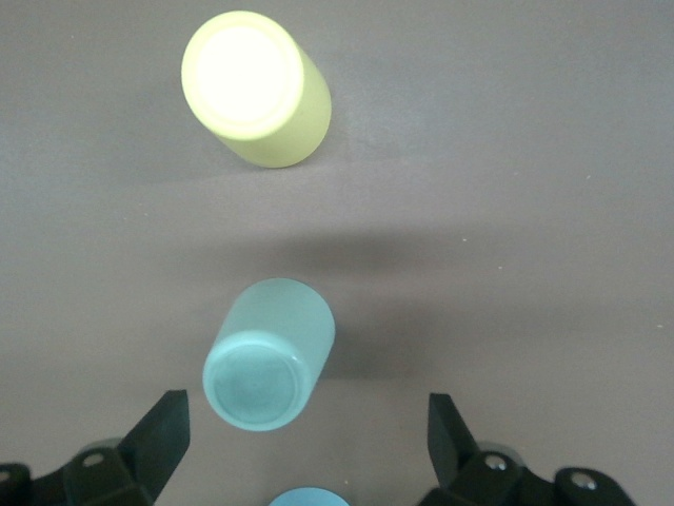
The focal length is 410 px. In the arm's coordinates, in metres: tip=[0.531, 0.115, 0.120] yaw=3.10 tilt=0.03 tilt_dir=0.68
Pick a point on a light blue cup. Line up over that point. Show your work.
Light blue cup: pixel (268, 355)
Spot straight below the gripper: (322, 339)
Offset right in the image ≈ -0.025 m
Offset up in the image ≈ 0.006 m (as if seen from straight overhead; perspective puts the point's pixel below the landing spot)
Image right, in the arm's axes = (cos(yaw), sin(yaw)) = (cos(3.10), sin(3.10)) = (-0.999, 0.042)
Image up, in the arm's axes = (-sin(yaw), cos(yaw)) = (-0.042, -0.999)
Move = offset right · image right + offset up · image up = -0.025 · (-0.999, 0.042) + 0.006 · (-0.042, -0.999) = (0.025, -0.007) m
Goal = tip + move = (0.531, 0.115) + (0.025, -0.007) = (0.556, 0.108) m
Length of the move = √(0.025² + (-0.007)²) = 0.026 m
Already lined up (within 0.02 m)? 0.026 ≥ 0.02, so no
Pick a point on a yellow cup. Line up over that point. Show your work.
Yellow cup: pixel (254, 89)
Spot straight below the gripper: (322, 339)
Offset right in the image ≈ -0.026 m
Offset up in the image ≈ 0.131 m
Image right, in the arm's axes = (cos(yaw), sin(yaw)) = (cos(3.10), sin(3.10)) = (-0.999, 0.042)
Image up, in the arm's axes = (-sin(yaw), cos(yaw)) = (-0.042, -0.999)
Move = offset right · image right + offset up · image up = -0.026 · (-0.999, 0.042) + 0.131 · (-0.042, -0.999) = (0.020, -0.132) m
Goal = tip + move = (0.531, 0.115) + (0.020, -0.132) = (0.551, -0.017) m
Length of the move = √(0.020² + (-0.132)²) = 0.134 m
Already lined up (within 0.02 m)? 0.134 ≥ 0.02, so no
